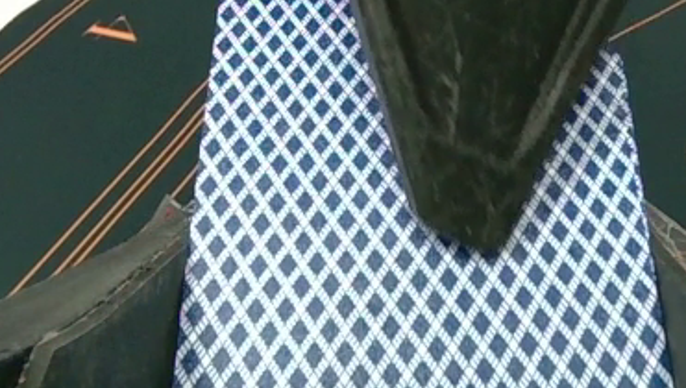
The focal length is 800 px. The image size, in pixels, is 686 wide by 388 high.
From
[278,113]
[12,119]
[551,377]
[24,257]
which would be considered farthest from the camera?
[12,119]

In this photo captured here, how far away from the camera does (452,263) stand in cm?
10.7

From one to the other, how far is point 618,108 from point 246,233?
0.057 m

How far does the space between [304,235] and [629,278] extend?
0.044m

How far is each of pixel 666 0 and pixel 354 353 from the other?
0.463 m

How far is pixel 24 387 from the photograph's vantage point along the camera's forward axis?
0.077 metres

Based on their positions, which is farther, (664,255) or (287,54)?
(287,54)

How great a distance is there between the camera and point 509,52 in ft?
0.330

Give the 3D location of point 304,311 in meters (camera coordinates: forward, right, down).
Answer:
(0.108, -0.005, 0.015)

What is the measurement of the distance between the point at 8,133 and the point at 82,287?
45.5 cm

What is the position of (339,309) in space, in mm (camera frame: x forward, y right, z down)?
(107, 0, 15)

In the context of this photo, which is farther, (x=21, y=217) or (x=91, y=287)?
(x=21, y=217)

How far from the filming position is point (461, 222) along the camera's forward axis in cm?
10.3

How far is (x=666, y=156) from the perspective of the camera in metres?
0.404

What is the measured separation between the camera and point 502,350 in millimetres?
101

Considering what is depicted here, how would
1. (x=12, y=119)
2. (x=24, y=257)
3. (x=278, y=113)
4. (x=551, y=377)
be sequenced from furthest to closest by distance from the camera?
(x=12, y=119) > (x=24, y=257) > (x=278, y=113) > (x=551, y=377)

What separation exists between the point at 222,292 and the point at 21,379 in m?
0.037

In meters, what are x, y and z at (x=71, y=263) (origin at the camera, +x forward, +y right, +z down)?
(0.436, -0.136, 0.034)

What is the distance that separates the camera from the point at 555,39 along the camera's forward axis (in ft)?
0.330

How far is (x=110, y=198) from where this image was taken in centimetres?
46.2

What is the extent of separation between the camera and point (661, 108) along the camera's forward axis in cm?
42.6

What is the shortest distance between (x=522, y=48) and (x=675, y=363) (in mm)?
44

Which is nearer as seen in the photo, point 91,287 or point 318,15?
point 91,287
